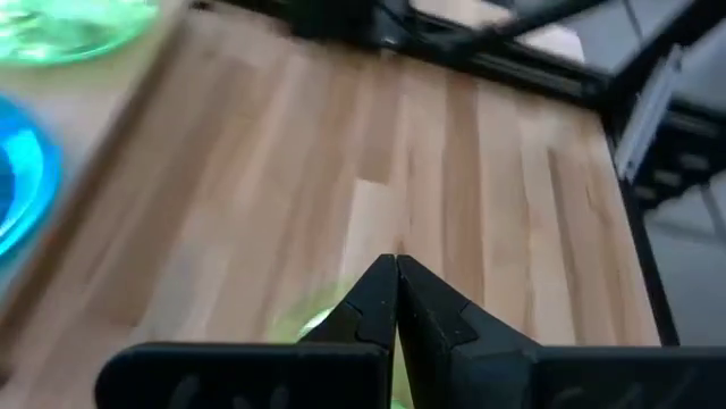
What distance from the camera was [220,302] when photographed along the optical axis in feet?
0.898

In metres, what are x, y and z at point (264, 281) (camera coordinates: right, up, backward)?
(-0.079, -0.058, -0.289)

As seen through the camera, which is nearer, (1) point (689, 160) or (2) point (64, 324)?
(2) point (64, 324)

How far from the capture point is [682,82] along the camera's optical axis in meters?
0.424

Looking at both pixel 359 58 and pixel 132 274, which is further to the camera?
pixel 359 58

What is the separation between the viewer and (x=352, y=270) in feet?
1.015

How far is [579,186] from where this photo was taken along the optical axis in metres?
0.418

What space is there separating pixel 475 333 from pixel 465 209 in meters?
0.316

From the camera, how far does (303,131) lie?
368 mm

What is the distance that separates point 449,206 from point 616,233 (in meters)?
0.197

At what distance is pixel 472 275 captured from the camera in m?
0.333

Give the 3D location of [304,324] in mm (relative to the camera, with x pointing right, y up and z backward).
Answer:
(-46, -89, -280)

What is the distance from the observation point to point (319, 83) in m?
0.404

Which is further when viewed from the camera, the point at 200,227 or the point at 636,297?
the point at 636,297

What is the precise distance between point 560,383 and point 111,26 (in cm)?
39.1

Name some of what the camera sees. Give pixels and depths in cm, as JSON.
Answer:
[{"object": "plate", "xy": [306, 317], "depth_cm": 28.3}]

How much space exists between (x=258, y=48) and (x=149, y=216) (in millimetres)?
225

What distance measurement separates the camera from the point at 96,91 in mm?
282
